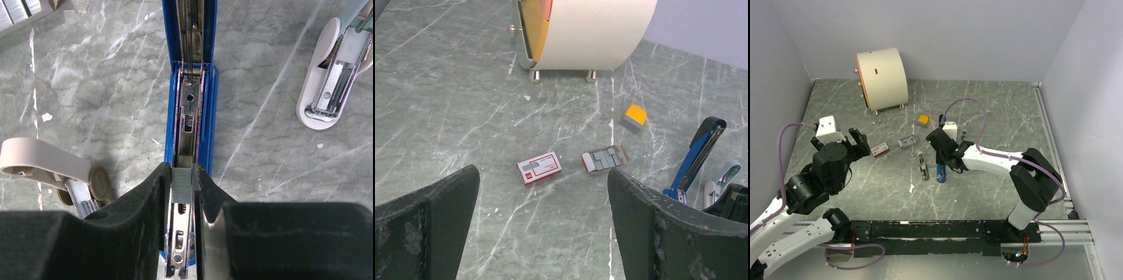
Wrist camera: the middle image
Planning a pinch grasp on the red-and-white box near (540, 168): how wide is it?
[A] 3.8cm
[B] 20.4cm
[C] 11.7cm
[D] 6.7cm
A
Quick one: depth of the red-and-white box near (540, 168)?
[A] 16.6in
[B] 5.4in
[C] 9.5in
A
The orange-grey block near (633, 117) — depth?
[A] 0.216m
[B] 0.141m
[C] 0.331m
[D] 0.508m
D
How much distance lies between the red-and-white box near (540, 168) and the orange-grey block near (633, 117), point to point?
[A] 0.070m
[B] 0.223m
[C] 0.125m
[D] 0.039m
B
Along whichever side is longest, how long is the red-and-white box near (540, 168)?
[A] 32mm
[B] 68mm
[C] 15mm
B
